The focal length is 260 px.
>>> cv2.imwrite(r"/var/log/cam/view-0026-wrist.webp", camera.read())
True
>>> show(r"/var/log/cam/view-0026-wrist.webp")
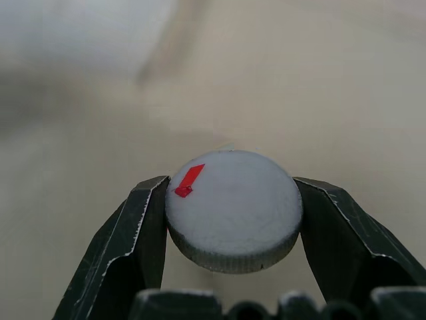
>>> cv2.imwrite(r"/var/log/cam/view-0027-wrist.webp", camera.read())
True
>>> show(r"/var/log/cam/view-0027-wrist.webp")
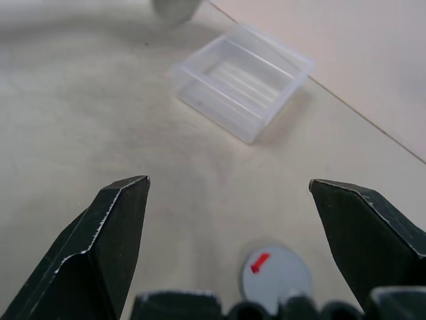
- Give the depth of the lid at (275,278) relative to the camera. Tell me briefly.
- 0.179 metres from the camera.
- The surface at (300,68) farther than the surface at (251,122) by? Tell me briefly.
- The surface at (300,68) sits 0.072 metres further back.
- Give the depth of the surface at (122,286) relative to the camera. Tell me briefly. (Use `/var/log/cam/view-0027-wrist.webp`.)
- Roughly 0.072 metres from the viewpoint.
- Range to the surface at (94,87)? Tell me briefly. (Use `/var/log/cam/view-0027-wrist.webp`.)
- The surface at (94,87) sits about 0.248 metres away.
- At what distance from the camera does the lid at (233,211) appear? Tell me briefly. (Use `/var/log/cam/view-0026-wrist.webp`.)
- Close to 0.081 metres.
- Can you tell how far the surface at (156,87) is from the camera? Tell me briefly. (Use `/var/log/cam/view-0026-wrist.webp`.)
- The surface at (156,87) sits about 0.174 metres away.
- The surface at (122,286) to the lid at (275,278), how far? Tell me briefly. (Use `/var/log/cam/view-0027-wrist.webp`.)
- Roughly 0.135 metres in a straight line.
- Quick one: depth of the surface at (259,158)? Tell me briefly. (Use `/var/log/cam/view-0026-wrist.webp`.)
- That's 0.097 metres.
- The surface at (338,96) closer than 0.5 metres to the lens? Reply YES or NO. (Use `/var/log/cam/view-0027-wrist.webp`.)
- YES
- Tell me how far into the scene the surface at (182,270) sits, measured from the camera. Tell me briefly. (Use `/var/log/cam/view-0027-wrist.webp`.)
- I'd estimate 0.175 metres.
